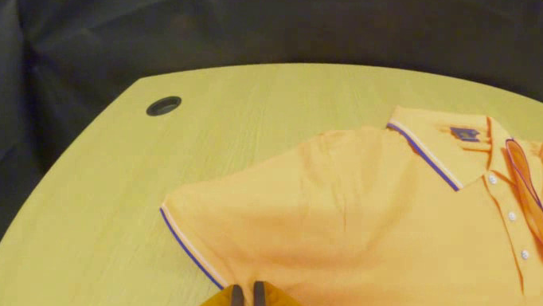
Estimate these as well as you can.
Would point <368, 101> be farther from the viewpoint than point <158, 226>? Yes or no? yes
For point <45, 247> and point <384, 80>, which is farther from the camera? Between point <384, 80> and point <45, 247>, the one that lies farther from the camera is point <384, 80>.
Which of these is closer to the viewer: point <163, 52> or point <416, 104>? Of point <163, 52> and point <416, 104>, the shallower in depth is point <416, 104>.
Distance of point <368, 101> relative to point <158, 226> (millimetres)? Point <368, 101> lies at a distance from point <158, 226> of about 313 millimeters.
